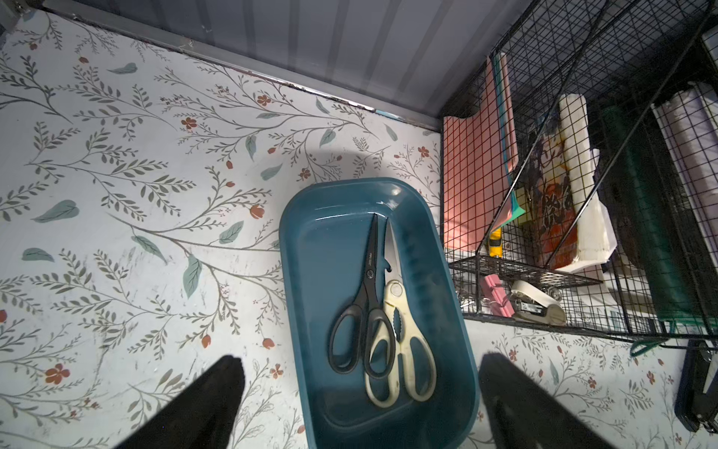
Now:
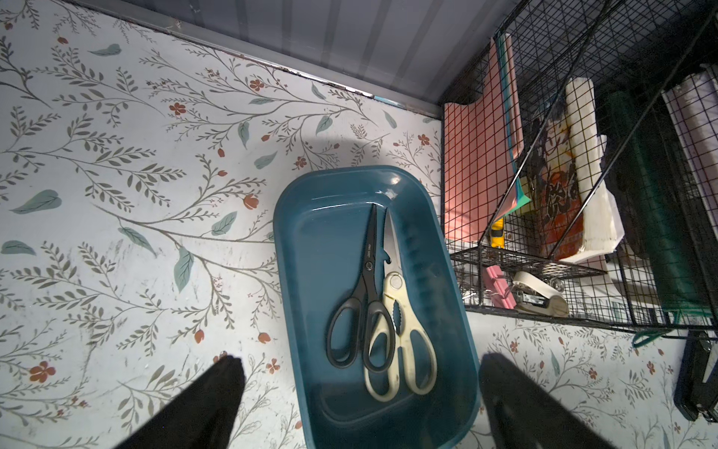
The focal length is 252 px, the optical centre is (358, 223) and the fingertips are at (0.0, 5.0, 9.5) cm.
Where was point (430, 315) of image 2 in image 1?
[429, 323]
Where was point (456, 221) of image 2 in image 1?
[455, 231]
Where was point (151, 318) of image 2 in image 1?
[161, 323]
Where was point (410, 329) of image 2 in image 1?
[410, 336]
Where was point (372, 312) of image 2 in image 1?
[372, 319]
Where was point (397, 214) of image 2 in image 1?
[398, 223]
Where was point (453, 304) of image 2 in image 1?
[451, 311]
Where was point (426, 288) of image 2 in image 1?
[426, 296]
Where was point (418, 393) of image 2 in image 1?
[418, 399]
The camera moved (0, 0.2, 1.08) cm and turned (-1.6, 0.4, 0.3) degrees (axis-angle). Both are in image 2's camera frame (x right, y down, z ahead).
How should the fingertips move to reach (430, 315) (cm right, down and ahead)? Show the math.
In image 1: (429, 323)
Lens distortion: small
Corrected for the turn = (429, 323) rotated by (1.6, -0.4, -0.3) degrees = (427, 314)
Shift in x = 427 - 430 = -3 px, too small to triangulate
Depth by eye ≈ 28.9 cm
Right of the camera ≈ 8.2 cm
Down from the camera ≈ 9.9 cm
Offset = (right, down, depth) - fingertips = (8.2, 9.9, 28.9) - (0.0, 5.0, 9.5) = (8.2, 4.9, 19.4) cm
Between the fingers? no
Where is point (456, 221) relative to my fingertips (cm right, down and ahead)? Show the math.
In image 1: (455, 231)
Lens distortion: small
Corrected for the turn = (455, 231) rotated by (1.6, -0.4, -0.3) degrees = (453, 223)
Shift in x = 453 - 456 = -3 px, too small to triangulate
Depth by eye ≈ 32.0 cm
Right of the camera = (x - centre x) × depth / focal length = (456 - 358) × 32.0 / 252 = 12.4 cm
Down from the camera = (y - centre y) × depth / focal length = (221 - 223) × 32.0 / 252 = -0.3 cm
Offset = (right, down, depth) - fingertips = (12.4, -0.3, 32.0) - (0.0, 5.0, 9.5) = (12.4, -5.3, 22.5) cm
Between the fingers? no
